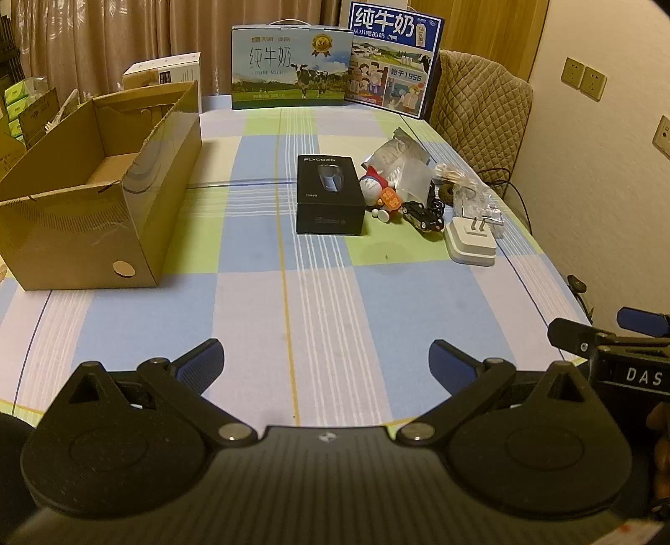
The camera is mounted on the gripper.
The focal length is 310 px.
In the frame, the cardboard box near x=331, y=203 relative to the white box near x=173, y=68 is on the right.
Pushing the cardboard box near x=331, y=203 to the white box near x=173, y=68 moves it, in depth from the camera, farther
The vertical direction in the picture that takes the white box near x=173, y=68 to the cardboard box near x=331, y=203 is down.
